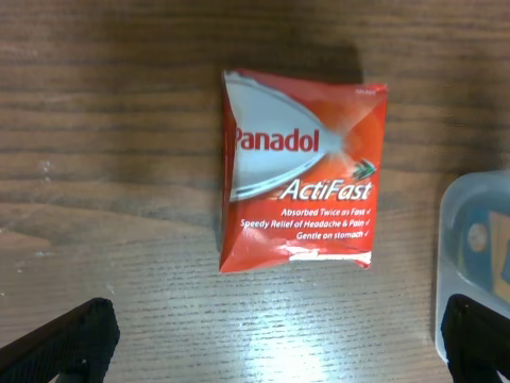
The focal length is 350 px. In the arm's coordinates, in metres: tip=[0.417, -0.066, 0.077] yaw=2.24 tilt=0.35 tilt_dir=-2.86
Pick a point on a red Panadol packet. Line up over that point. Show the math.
Red Panadol packet: pixel (303, 126)
Where the gripper would land: (252, 257)
Offset right in the picture ≈ 0.020 m
Offset up in the picture ≈ 0.054 m
Picture right, in the arm's axes = (cos(yaw), sin(yaw)) = (cos(2.24), sin(2.24)) = (-0.620, 0.784)
Picture up, in the arm's axes = (-sin(yaw), cos(yaw)) = (-0.784, -0.620)
Move = offset right × picture right + offset up × picture up = 0.020 × (-0.620, 0.784) + 0.054 × (-0.784, -0.620) = (-0.055, -0.018) m
Target = tip + move = (0.417, -0.066) + (-0.055, -0.018) = (0.362, -0.084) m
Length of the move = √((-0.055)² + (-0.018)²) = 0.058 m
Lined up already (within 0.02 m)? 0.058 ≥ 0.02, so no
